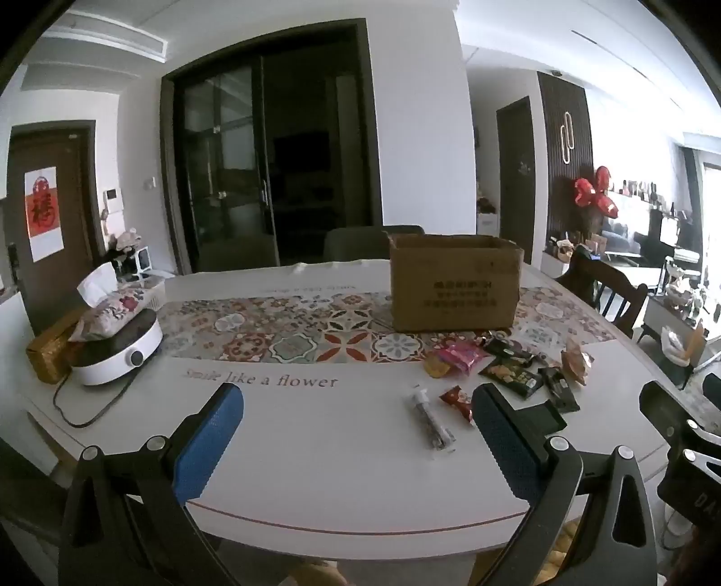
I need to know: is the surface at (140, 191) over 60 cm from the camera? Yep
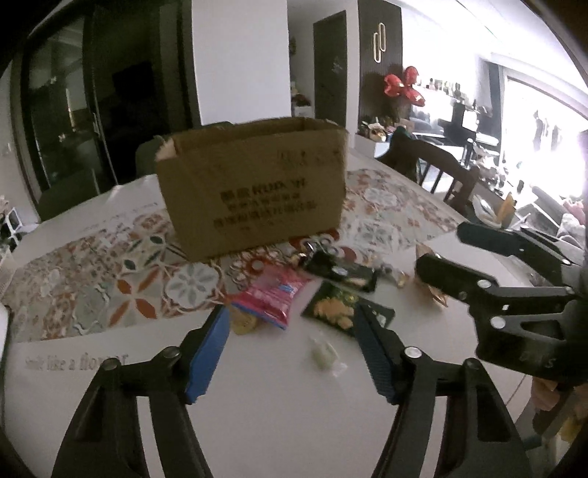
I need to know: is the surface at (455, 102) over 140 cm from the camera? Yep
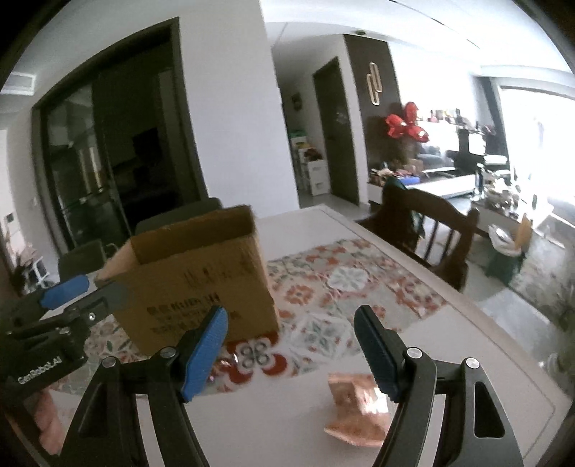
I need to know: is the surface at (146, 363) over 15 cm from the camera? Nope
